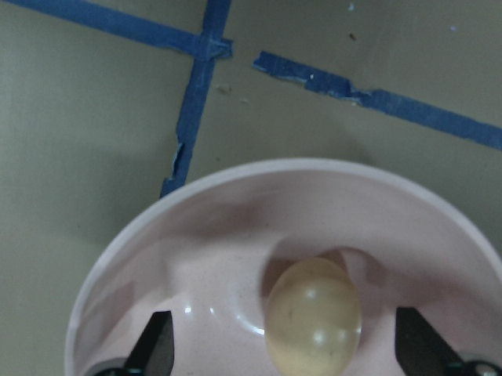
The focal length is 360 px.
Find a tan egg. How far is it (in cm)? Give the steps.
Location: (314, 316)
Edge pixels: (265, 316), (361, 316)
Apparent size = 361 - 265 = 96 px
Real size ~ 4.1 cm
Distance = focal length * real size / apparent size = 360 * 4.1 / 96 = 15.4 cm
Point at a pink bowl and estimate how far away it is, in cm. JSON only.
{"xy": [195, 234], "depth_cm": 16.3}
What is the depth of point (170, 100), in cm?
16.3
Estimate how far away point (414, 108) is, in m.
0.17
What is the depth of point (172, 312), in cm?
16.9
